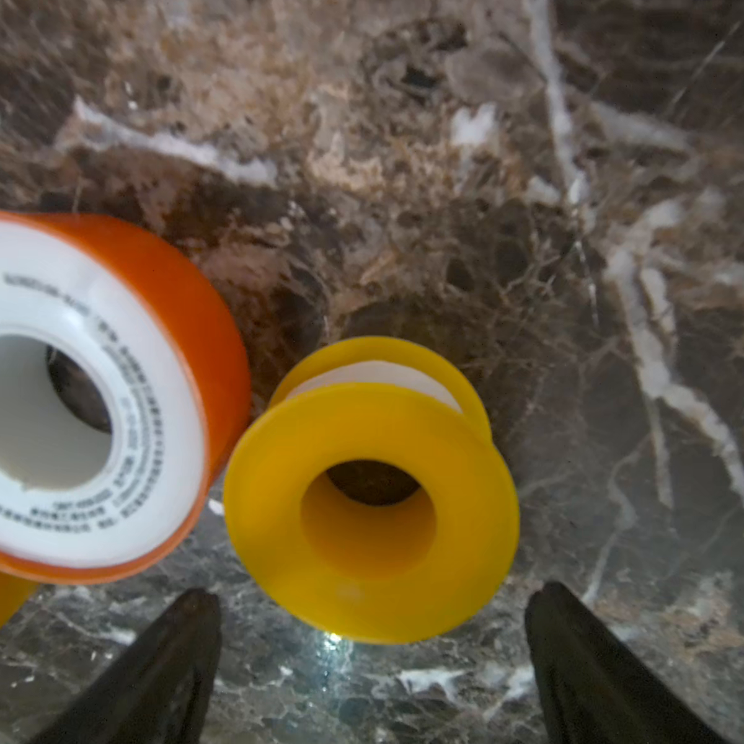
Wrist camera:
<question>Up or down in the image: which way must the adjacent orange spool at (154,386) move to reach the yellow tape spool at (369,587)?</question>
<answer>down</answer>
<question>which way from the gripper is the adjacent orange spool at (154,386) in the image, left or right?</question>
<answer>left</answer>
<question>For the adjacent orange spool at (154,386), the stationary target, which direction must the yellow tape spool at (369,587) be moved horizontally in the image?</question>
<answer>left</answer>
